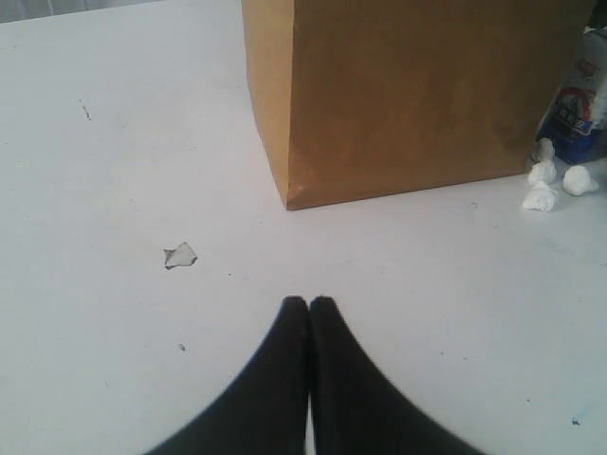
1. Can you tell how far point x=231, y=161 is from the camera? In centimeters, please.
About 39.5 centimeters.
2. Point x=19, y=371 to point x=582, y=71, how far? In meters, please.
My estimate is 0.440 meters.
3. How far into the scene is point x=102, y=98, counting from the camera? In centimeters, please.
Somewhere near 46.3 centimeters.
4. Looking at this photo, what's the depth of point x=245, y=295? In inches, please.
11.4 inches.
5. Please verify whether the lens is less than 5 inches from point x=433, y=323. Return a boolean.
false
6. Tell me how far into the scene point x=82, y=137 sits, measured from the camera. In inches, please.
16.2 inches from the camera.
